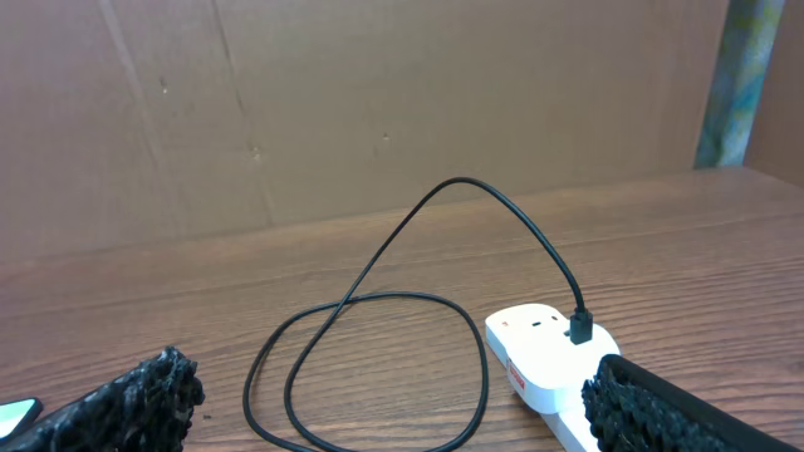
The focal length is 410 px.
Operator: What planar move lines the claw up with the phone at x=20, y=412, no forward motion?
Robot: 31.8 cm left and 21.4 cm down.
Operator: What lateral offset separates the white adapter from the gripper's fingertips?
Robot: 9.7 cm right.
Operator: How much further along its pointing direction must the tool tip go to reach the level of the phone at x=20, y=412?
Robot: 16.9 cm.
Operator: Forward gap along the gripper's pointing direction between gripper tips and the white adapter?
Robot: 12.8 cm.
